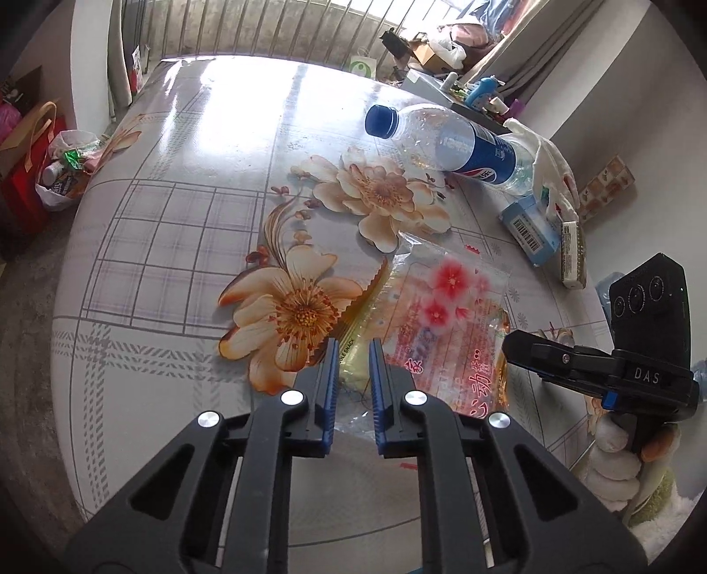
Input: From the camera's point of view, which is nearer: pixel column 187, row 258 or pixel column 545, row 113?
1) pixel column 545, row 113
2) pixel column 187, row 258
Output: 2
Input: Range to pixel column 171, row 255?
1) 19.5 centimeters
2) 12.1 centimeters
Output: 2
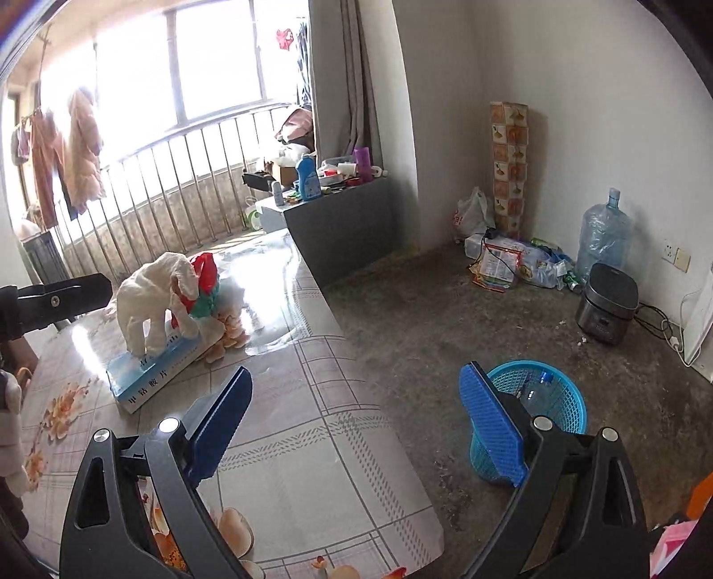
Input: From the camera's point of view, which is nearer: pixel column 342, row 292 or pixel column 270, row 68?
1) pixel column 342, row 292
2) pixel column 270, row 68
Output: 1
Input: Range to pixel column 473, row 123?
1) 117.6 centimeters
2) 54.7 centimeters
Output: 1
